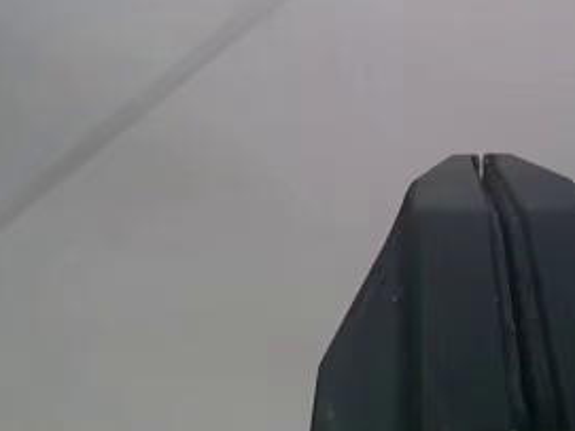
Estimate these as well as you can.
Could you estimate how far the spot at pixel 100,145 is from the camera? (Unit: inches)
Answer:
8.9 inches from the camera.
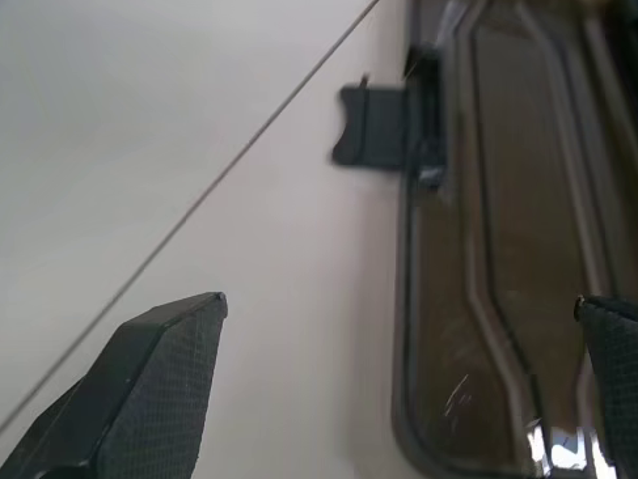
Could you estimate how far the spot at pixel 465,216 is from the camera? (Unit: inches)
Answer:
5.6 inches from the camera.
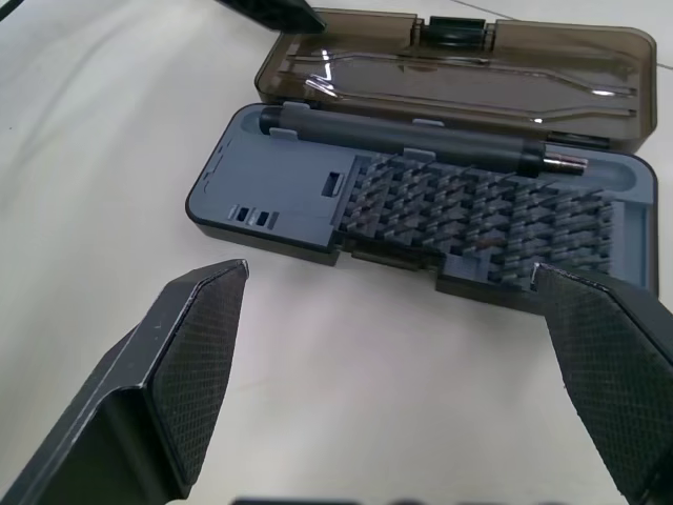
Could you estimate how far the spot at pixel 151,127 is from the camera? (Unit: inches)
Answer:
10.1 inches from the camera.
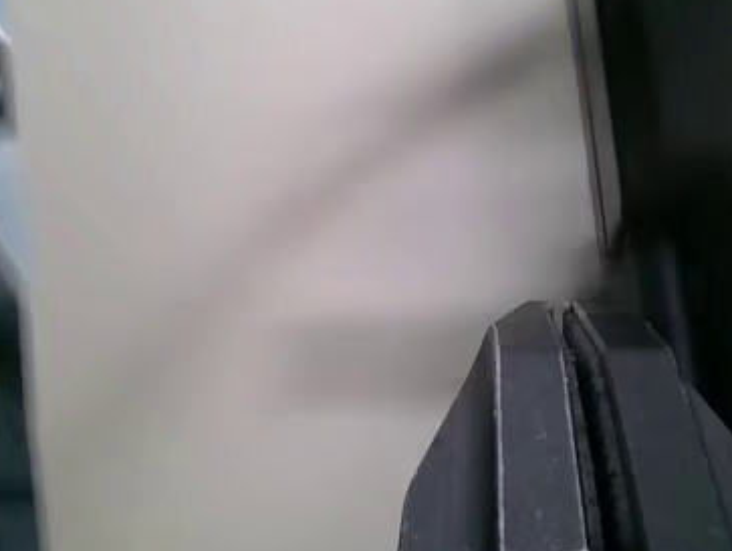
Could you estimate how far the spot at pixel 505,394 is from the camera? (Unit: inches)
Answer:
2.8 inches from the camera.
